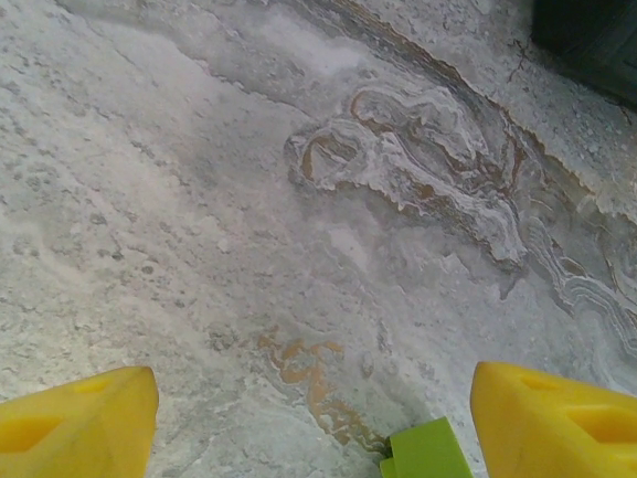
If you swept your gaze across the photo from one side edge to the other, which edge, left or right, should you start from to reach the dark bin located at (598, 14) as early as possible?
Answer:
right
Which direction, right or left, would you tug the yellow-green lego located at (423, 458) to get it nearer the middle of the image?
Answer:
left
